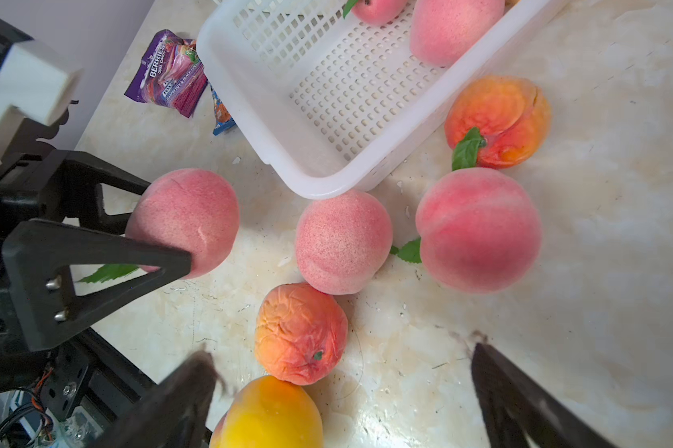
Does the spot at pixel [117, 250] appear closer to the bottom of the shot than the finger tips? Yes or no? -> no
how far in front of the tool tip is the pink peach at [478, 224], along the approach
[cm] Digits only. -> 8.2
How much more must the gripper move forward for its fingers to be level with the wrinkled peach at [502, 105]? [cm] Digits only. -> 14.0
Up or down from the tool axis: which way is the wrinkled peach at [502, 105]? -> up
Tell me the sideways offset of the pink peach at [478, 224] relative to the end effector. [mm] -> 82 right
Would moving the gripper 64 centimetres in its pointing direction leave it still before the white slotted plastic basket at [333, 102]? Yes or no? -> no
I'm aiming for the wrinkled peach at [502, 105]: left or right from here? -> right
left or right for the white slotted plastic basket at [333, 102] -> left
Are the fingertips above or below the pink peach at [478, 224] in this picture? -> below
